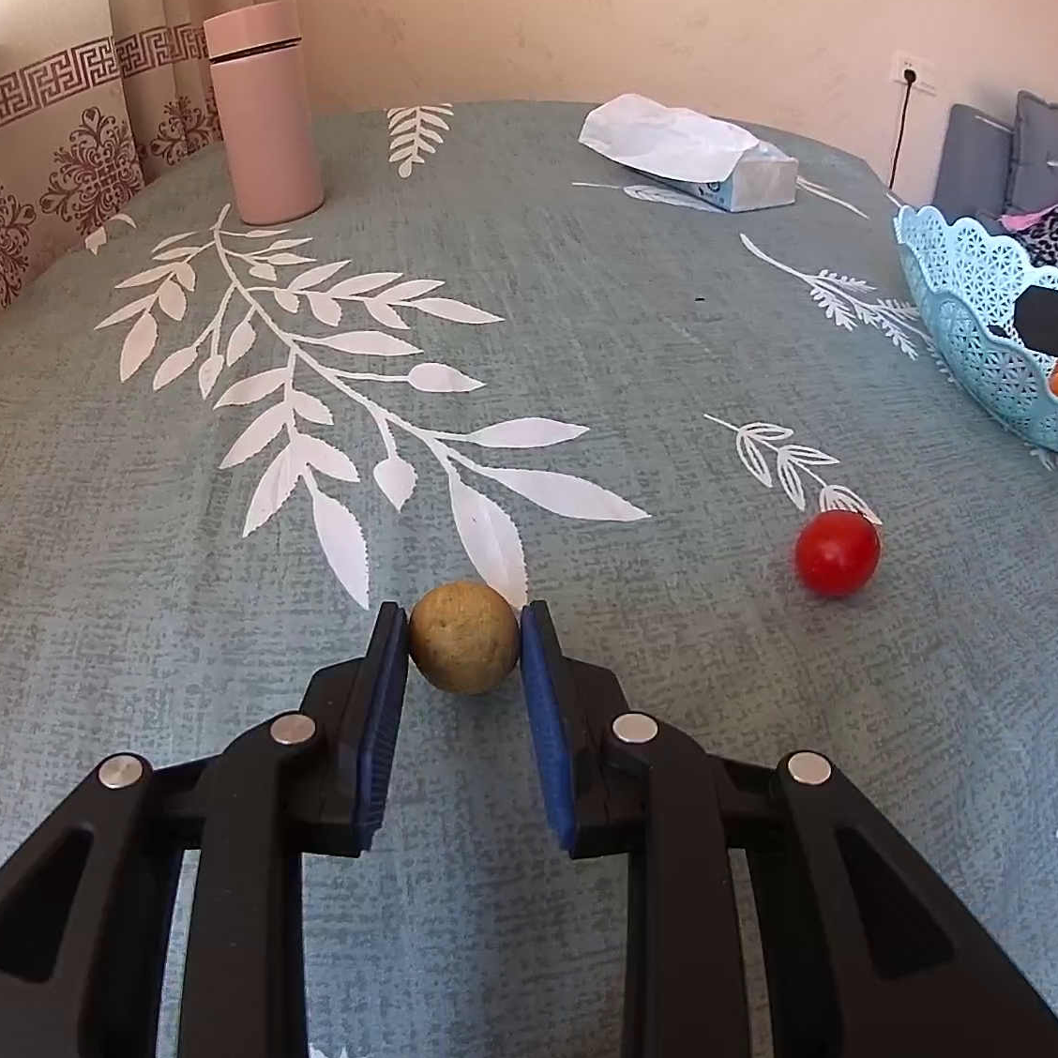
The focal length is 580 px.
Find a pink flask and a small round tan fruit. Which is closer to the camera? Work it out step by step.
Pink flask: at (265, 112), depth ≈ 31.0 cm
Small round tan fruit: at (465, 639), depth ≈ 11.3 cm
Compare the depths: 11.3 < 31.0
Closer: small round tan fruit
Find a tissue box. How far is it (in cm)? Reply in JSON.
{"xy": [695, 154], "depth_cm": 33.3}
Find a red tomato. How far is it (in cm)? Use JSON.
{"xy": [838, 552], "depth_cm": 12.8}
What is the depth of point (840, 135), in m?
1.034
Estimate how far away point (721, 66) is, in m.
0.951
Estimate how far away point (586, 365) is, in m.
0.228
